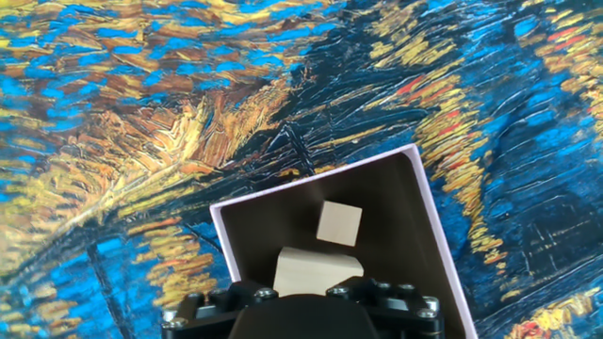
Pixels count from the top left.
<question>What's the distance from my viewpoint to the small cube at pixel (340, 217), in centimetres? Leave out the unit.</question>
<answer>32.9</answer>
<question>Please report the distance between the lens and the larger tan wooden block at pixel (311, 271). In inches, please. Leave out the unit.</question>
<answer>11.8</answer>
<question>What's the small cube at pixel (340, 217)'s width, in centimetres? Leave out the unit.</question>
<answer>3.0</answer>
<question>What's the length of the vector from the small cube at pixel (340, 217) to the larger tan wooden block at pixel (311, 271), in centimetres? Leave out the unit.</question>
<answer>5.1</answer>
